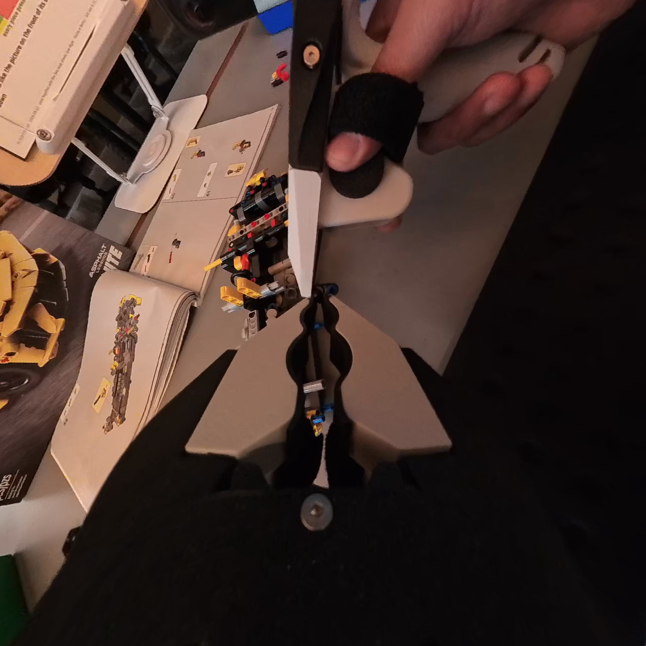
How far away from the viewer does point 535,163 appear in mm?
179

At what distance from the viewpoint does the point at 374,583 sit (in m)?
0.04

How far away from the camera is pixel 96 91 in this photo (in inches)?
13.66

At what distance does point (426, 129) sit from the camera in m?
0.14

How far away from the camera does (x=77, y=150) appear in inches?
63.07

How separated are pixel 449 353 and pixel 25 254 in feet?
1.56

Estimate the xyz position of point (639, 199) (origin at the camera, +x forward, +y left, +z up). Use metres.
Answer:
(0.132, -0.155, 0.061)

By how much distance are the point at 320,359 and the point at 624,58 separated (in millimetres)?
259

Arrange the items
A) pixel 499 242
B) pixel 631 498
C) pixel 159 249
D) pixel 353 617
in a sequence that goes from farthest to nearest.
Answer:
pixel 159 249
pixel 499 242
pixel 631 498
pixel 353 617

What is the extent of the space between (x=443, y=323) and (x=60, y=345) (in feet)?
1.57

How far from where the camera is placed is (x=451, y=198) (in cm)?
20.0

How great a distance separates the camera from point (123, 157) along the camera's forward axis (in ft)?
5.12

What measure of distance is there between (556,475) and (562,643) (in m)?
0.11

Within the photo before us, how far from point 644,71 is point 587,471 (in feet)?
0.70

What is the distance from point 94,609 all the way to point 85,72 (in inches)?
19.62

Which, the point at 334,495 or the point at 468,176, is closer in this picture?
the point at 334,495

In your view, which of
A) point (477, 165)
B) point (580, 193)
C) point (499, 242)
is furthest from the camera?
point (477, 165)

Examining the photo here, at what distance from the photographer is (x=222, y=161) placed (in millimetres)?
369

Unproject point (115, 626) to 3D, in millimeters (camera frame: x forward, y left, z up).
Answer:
(38, 29, -42)

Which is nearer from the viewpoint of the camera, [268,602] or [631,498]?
[268,602]

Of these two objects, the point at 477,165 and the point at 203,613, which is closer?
the point at 203,613

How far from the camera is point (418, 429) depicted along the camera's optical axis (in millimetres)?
68

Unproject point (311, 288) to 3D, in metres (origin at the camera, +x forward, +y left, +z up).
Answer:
(0.150, 0.006, 0.019)
